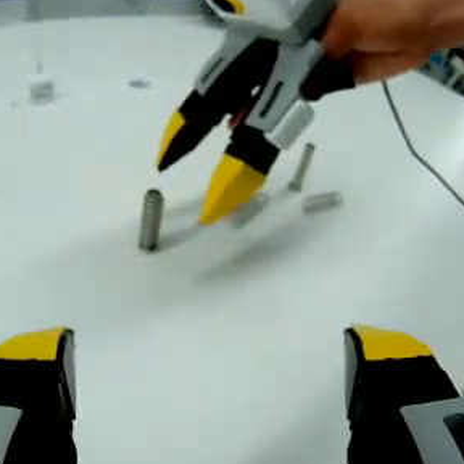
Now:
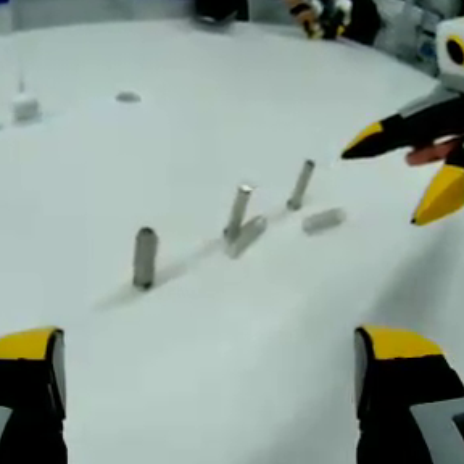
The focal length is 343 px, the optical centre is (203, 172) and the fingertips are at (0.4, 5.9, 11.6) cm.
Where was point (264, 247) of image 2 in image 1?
[266, 222]
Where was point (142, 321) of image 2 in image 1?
[146, 281]
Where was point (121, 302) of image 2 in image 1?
[127, 262]
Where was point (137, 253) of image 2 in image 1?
[144, 215]
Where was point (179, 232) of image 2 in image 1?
[184, 203]
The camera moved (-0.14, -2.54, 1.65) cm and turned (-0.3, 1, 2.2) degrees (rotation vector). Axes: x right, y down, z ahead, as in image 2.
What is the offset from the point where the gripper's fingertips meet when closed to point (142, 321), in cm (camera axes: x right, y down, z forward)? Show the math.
Match in image 1: (146, 281)
Lens distortion: too large to triangulate
Depth by eye ~ 22.8 cm
Right of the camera ~ -4.4 cm
Down from the camera ~ 10.7 cm
Offset = (right, down, depth) - fingertips = (-4.4, 10.7, 22.8) - (0.4, 5.9, 11.6) = (-4.8, 4.8, 11.2) cm
Between the fingers? no
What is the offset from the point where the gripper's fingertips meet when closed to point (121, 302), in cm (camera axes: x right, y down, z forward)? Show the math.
Match in image 1: (127, 262)
Lens distortion: too large to triangulate
Depth by eye ~ 23.8 cm
Right of the camera ~ -6.1 cm
Down from the camera ~ 9.7 cm
Offset = (right, down, depth) - fingertips = (-6.1, 9.7, 23.8) - (0.4, 5.9, 11.6) = (-6.5, 3.8, 12.2) cm
Between the fingers? no
